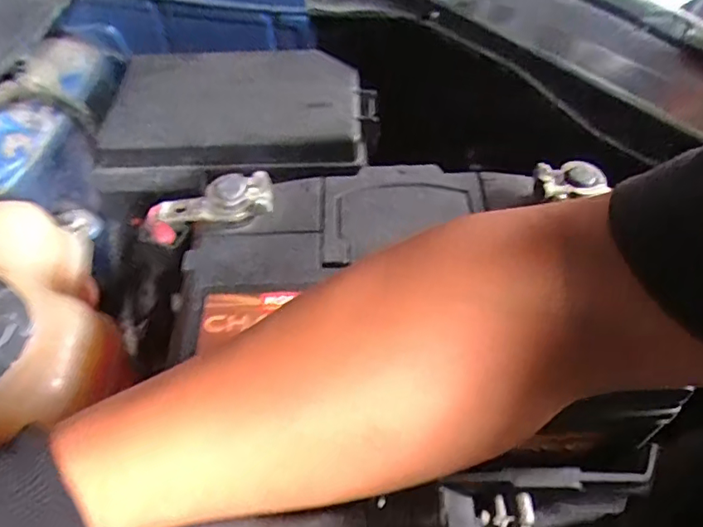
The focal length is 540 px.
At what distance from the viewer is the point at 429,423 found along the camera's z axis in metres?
0.197

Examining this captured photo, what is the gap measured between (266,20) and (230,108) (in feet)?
0.366

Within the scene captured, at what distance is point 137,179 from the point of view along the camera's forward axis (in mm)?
429

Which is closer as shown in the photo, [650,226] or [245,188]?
[650,226]

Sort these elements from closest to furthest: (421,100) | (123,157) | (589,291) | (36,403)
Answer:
(589,291) → (36,403) → (123,157) → (421,100)

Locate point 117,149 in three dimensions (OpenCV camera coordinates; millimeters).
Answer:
(-183, -89, 424)

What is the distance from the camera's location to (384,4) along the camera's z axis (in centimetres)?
54.3

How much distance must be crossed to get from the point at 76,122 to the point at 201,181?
0.441 ft

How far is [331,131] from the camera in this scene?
425mm

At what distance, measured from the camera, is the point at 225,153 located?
16.56 inches

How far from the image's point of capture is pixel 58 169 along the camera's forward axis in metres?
0.449

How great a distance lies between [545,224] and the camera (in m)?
0.213

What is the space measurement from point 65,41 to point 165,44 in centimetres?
8.6

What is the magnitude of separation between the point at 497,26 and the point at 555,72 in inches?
2.51

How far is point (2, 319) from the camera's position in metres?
0.278

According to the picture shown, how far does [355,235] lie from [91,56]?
0.335 meters

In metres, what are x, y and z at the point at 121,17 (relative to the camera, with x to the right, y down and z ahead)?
(-0.207, -0.221, 0.489)

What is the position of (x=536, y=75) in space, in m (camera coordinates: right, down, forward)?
(0.149, -0.151, 0.438)

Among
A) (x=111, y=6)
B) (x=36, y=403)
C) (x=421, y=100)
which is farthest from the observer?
(x=421, y=100)

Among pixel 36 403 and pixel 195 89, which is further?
pixel 195 89

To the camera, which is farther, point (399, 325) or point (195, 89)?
point (195, 89)

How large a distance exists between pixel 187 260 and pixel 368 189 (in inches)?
4.66

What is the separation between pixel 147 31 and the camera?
50.1cm
